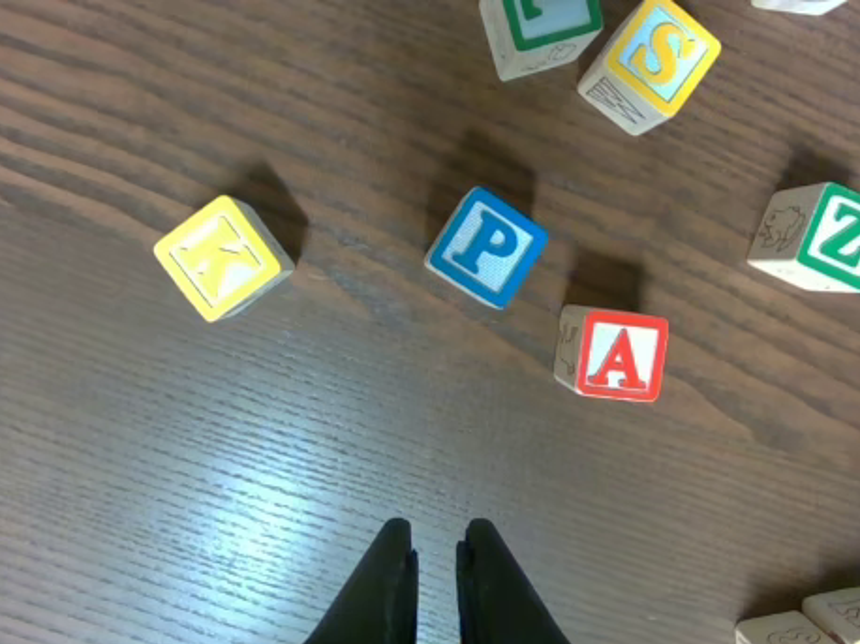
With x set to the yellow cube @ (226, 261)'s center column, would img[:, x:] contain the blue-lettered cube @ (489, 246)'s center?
Yes
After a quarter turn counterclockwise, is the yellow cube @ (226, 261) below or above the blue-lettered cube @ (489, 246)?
Below
